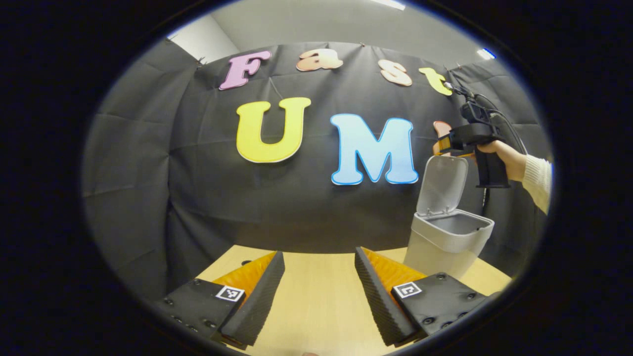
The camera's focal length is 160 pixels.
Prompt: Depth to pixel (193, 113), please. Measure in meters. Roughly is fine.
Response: I'd say 0.60 meters.

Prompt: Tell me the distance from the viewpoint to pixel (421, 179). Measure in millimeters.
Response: Somewhere near 627 millimeters.

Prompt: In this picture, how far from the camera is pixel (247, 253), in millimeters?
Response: Depth: 640 millimeters.

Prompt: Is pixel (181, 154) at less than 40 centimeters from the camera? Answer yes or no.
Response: No.

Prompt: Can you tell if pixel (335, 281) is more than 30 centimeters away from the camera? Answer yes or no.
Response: Yes.

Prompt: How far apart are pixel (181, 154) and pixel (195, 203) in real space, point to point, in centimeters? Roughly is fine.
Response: I'd say 32 centimeters.

